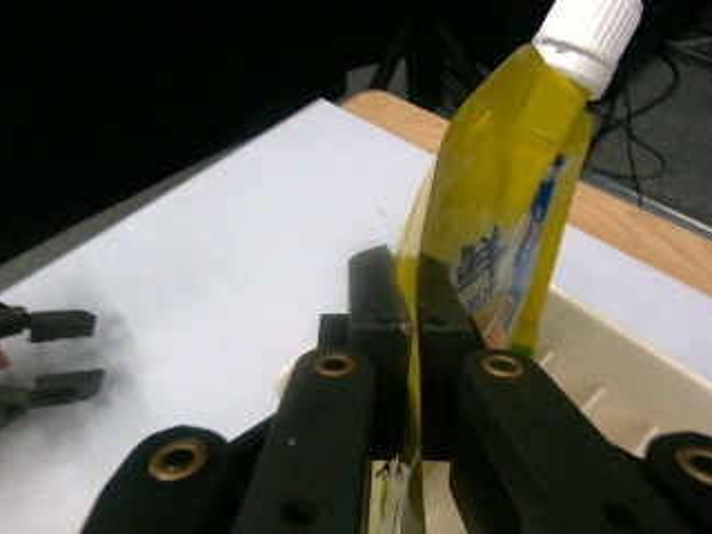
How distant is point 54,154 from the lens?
1.002m

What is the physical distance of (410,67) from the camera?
1606 mm

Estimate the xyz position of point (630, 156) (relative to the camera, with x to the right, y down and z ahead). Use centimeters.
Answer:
(80.1, -32.2, 142.7)

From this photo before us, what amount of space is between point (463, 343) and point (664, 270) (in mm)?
340

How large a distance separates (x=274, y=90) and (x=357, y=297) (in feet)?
4.297

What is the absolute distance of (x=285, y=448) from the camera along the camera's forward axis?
55 millimetres

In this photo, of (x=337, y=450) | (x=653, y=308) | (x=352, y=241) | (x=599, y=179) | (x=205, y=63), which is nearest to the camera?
(x=337, y=450)

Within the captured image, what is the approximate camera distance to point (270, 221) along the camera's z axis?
16.42 inches

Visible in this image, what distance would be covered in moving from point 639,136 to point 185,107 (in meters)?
1.306

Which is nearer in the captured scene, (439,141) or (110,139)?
(439,141)

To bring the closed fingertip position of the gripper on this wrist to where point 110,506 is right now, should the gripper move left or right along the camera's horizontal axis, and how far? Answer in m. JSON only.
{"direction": "left", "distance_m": 0.031}

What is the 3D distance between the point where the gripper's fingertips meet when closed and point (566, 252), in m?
0.275

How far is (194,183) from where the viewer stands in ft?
1.532

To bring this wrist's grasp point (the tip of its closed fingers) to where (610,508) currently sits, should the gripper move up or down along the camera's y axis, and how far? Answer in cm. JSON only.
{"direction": "down", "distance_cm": 1.7}

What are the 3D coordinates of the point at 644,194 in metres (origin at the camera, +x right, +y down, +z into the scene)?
(0.777, -0.196, 1.321)

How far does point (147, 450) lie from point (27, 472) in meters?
0.322

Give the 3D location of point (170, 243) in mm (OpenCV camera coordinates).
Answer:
(-162, -20, 417)

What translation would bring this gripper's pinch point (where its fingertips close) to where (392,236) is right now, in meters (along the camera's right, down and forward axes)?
(0.023, -0.030, 0.273)

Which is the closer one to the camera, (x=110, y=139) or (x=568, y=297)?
(x=568, y=297)

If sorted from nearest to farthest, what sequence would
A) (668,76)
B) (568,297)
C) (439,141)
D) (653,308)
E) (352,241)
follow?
(568,297), (653,308), (352,241), (439,141), (668,76)

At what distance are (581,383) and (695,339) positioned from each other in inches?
4.65

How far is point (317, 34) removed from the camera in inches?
50.45

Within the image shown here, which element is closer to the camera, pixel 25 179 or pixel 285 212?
pixel 285 212

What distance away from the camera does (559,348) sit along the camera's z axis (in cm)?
22.9

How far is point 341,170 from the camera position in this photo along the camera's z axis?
1.468ft

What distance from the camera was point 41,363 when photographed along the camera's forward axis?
13.87 inches

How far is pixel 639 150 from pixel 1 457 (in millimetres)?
1622
